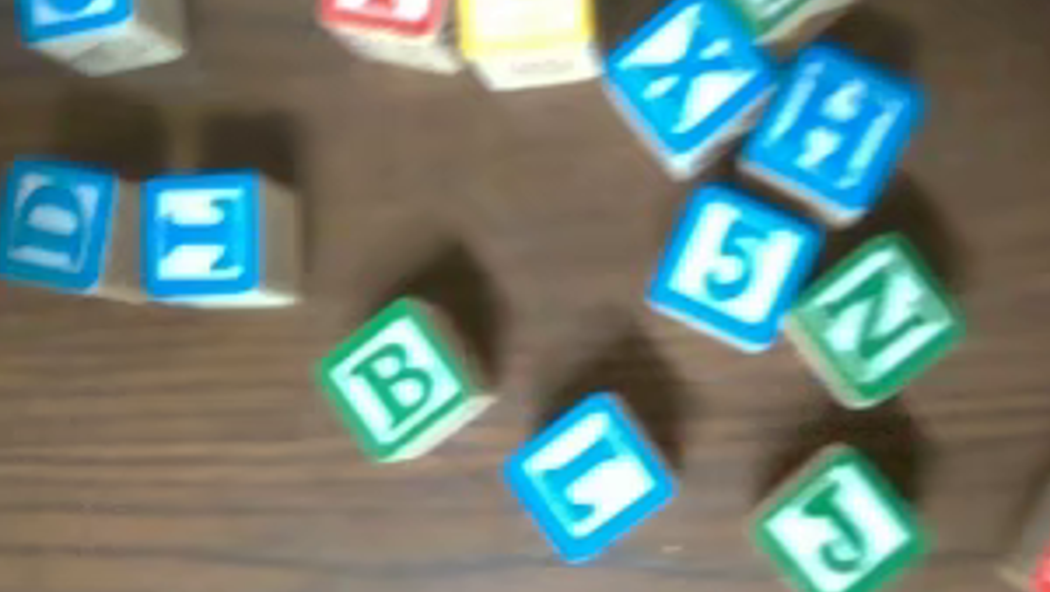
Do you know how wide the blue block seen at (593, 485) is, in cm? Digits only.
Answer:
3.2
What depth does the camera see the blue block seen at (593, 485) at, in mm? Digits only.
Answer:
270
